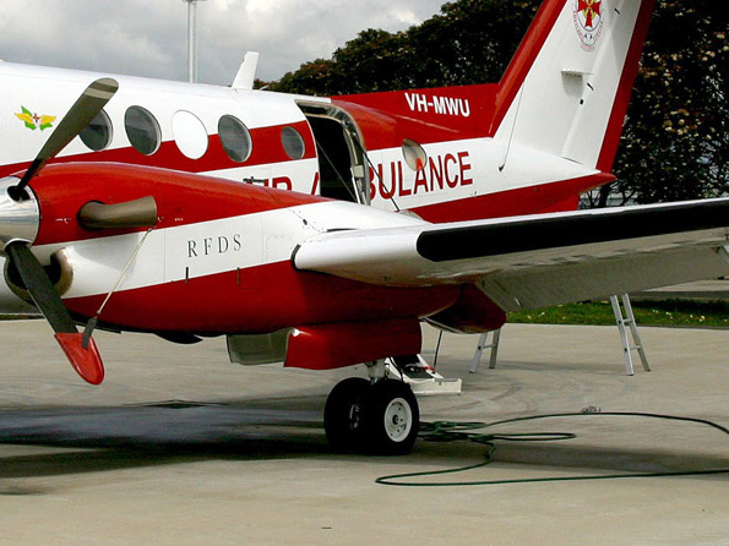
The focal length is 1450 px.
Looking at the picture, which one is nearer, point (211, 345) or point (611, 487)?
point (611, 487)

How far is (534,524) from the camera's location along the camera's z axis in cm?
876

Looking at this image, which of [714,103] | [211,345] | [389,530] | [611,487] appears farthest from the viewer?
[714,103]

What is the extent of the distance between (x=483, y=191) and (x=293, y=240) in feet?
14.7

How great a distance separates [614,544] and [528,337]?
16590 mm

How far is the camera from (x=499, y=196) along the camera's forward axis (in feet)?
50.7

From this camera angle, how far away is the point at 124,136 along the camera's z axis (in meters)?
12.1

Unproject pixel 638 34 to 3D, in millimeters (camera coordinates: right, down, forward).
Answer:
(3190, -2779, 16811)

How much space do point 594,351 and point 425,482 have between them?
11.8 meters

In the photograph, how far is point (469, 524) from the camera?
876cm

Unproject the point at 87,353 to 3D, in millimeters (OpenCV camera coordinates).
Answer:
(-1970, 567, 10263)

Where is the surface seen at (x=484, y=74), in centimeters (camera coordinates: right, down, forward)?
(341, -568, 4106)

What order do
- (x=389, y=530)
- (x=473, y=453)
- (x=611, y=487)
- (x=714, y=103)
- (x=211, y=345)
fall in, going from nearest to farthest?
(x=389, y=530) < (x=611, y=487) < (x=473, y=453) < (x=211, y=345) < (x=714, y=103)

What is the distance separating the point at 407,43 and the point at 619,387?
95.7ft

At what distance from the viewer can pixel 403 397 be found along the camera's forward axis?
39.6 feet

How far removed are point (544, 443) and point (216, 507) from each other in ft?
13.1

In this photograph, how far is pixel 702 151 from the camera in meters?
29.3

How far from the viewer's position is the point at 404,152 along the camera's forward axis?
14374 mm

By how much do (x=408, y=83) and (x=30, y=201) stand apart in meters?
34.3

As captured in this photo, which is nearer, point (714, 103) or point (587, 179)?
point (587, 179)

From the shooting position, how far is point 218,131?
12772 millimetres

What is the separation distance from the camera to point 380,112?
47.5 feet

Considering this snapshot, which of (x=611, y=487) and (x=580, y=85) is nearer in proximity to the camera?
(x=611, y=487)
